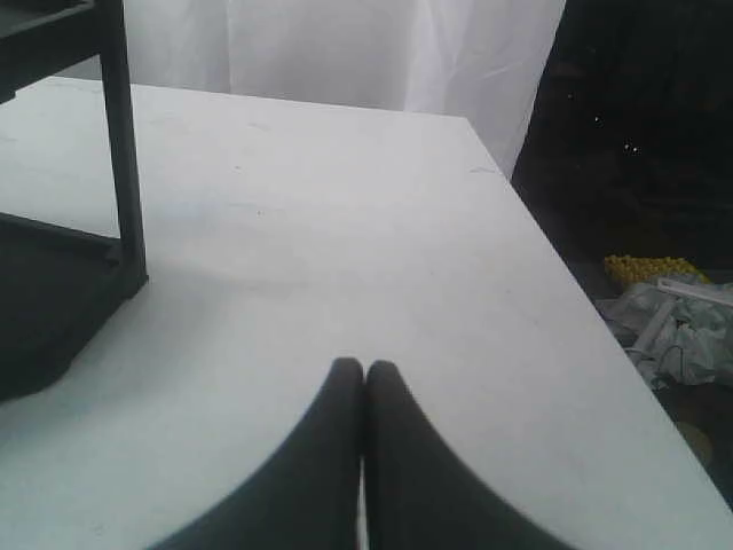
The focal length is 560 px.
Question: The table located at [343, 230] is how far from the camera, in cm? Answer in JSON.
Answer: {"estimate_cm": 41.1}

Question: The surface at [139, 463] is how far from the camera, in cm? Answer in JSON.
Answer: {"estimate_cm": 23.4}

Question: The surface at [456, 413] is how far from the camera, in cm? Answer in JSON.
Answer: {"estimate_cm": 27.6}

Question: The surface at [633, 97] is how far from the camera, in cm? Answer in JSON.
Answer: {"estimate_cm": 189.1}

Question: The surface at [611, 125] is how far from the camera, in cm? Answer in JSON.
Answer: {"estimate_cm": 196.7}

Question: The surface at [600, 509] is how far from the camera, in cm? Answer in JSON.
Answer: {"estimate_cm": 24.0}

